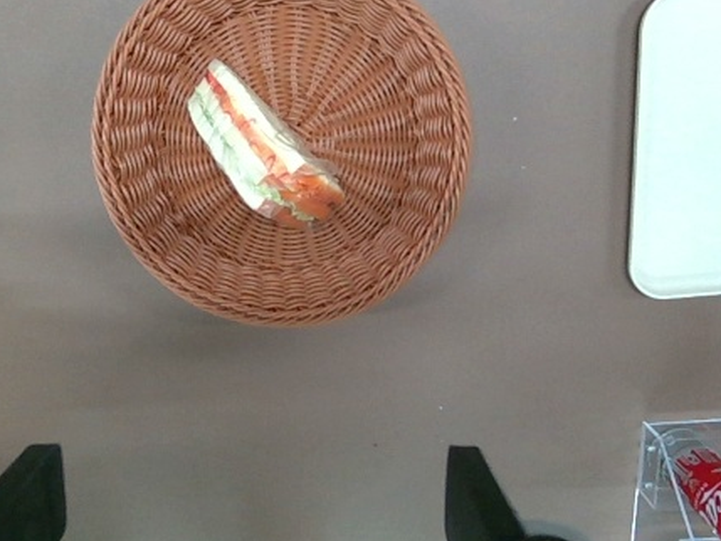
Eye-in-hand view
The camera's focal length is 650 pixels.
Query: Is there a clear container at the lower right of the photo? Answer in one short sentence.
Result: Yes, there is a clear container at the lower right.
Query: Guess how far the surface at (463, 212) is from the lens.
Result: 583 millimeters
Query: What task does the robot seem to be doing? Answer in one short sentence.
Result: It seems to be moving food items between containers on a table.
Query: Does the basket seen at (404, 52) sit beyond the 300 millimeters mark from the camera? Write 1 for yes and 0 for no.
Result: 1
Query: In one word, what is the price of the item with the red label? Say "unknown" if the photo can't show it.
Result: Unknown
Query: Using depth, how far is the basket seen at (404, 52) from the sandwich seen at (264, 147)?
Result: 144 millimeters
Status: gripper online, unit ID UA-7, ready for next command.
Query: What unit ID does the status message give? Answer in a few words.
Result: Unit ID UA-7
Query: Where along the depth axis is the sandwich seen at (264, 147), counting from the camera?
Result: 452 millimeters
